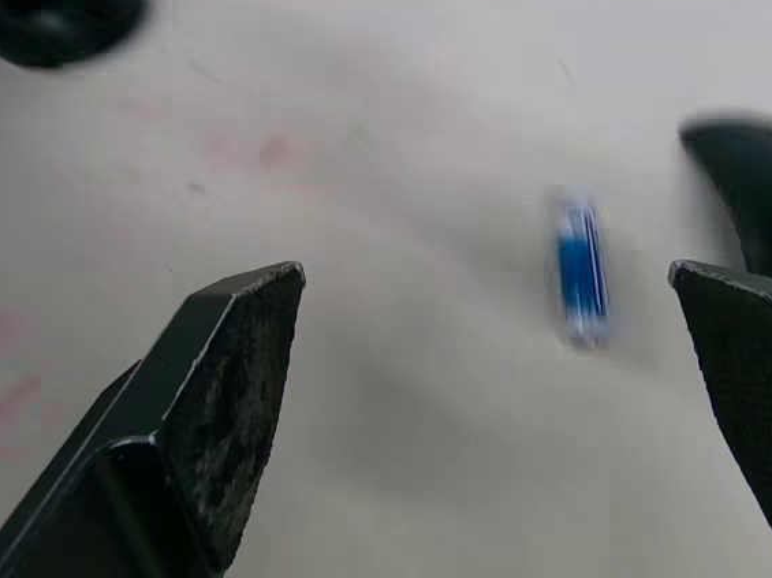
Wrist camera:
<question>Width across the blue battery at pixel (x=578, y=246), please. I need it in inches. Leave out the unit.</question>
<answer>0.5</answer>
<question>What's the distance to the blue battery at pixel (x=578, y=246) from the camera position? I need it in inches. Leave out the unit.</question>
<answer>6.6</answer>
